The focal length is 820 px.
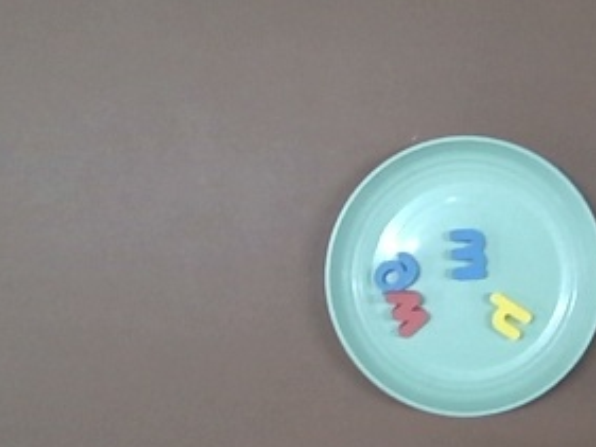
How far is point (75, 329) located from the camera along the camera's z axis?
650 mm

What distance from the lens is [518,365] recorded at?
1.896 feet

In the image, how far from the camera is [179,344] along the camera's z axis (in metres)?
0.635

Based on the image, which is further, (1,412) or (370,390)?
(1,412)

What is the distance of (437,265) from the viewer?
1.962 ft

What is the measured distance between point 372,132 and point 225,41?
129mm

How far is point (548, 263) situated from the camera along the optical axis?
1.911ft

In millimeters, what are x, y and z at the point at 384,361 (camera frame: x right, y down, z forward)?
(64, 101, 595)

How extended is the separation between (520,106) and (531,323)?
0.159m

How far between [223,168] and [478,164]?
7.45 inches

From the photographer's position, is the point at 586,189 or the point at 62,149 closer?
the point at 586,189

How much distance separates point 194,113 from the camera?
2.112 ft

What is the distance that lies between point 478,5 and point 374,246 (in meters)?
0.194

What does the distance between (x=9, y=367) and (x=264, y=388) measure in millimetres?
196

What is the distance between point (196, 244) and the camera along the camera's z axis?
63.7 cm

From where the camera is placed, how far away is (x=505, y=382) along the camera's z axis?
57.5 centimetres

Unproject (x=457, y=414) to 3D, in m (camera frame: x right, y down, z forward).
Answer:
(0.113, 0.136, 0.568)

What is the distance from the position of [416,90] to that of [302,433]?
270 mm

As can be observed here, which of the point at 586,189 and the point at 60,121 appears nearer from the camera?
the point at 586,189

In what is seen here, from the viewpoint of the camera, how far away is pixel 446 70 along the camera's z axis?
2.005 ft

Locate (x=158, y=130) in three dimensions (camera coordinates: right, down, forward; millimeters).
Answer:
(-101, -68, 648)
